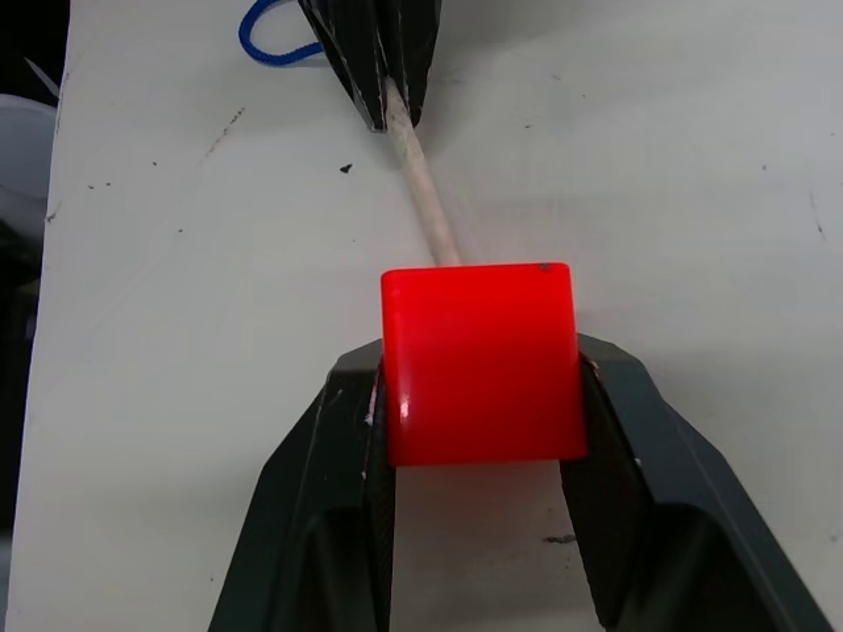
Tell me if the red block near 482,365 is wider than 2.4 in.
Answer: no
